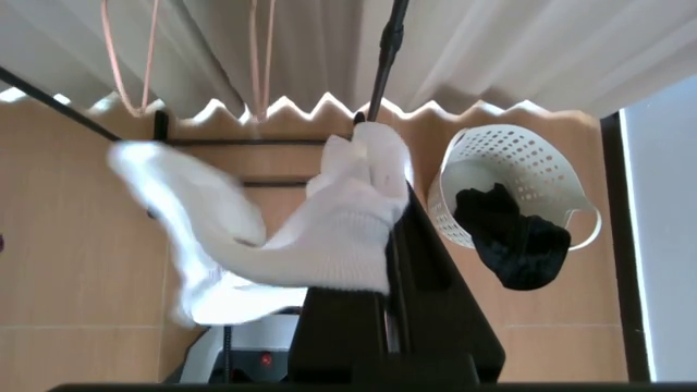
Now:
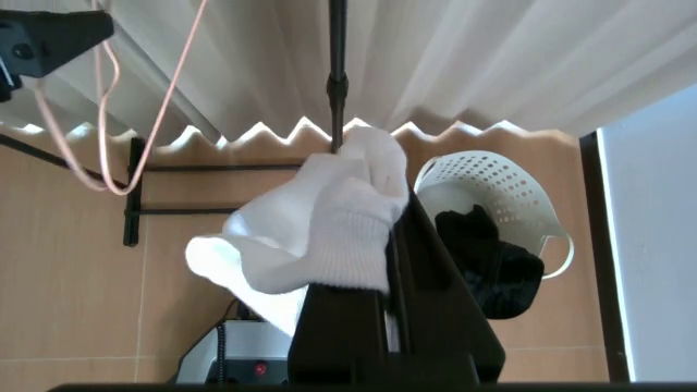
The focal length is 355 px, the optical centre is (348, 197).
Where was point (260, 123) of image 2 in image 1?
[284, 97]
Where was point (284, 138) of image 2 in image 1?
[307, 114]
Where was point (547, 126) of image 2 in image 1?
[568, 107]
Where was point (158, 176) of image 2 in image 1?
[181, 150]
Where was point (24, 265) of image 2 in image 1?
[50, 234]
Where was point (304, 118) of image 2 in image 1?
[327, 94]
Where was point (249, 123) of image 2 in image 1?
[274, 97]
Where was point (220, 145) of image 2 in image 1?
[243, 119]
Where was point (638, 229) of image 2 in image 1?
[661, 207]
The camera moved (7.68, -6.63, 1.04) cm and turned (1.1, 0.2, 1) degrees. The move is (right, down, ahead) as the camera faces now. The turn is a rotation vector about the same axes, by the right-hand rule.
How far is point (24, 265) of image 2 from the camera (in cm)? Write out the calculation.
Match in image 1: (50, 234)
Lens distortion: too large to triangulate
Depth by eye ≈ 126.1 cm
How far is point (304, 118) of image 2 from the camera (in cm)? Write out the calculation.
Match in image 1: (327, 94)
Lens distortion: small
Without the rotation = (327, 94) rotated by (-1.1, -0.2, -1) degrees = (324, 102)
Disparity in x = 324 - 304 = 20 px
Pixels from centre = 324 - 348 = -24 px
Depth = (focal length · move right - pixels from centre · move ahead) / disparity = (355 · 7.68 - (-24) · 1.04) / 20 = (2726.4 - (-24.96)) / 20 = 2751.36 / 20 = 137.6 cm
